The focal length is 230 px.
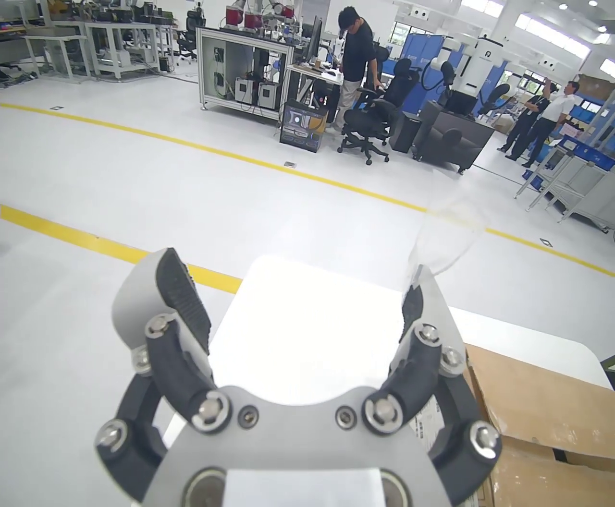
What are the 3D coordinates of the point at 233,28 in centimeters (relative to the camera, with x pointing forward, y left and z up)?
(254.9, 77.9, 269.4)

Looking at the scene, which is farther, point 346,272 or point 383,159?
point 383,159

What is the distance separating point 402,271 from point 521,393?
1349 mm

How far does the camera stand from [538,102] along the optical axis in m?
3.607

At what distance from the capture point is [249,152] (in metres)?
2.308

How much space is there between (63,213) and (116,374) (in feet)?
3.710

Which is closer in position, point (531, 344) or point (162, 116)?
point (531, 344)

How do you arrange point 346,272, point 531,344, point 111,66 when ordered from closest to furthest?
point 531,344
point 346,272
point 111,66

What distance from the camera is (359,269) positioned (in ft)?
4.874

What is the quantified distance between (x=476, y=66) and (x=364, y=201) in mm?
2530

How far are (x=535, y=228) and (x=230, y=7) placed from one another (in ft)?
14.250

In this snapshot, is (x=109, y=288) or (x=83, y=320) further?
(x=109, y=288)

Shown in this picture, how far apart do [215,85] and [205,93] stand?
0.526 feet

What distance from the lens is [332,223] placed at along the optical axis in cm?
176.8

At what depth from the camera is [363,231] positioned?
1776mm

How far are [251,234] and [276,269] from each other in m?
1.001

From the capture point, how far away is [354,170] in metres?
2.486

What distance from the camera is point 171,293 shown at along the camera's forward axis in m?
0.090

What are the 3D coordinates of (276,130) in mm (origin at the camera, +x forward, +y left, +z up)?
(2855, 274, 1563)

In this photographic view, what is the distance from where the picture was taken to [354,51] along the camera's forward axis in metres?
2.386

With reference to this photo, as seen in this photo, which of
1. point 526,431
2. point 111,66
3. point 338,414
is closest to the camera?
point 338,414

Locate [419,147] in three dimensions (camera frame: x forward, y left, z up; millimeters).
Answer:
(3096, -1660, 1487)

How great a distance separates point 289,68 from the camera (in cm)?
239.7
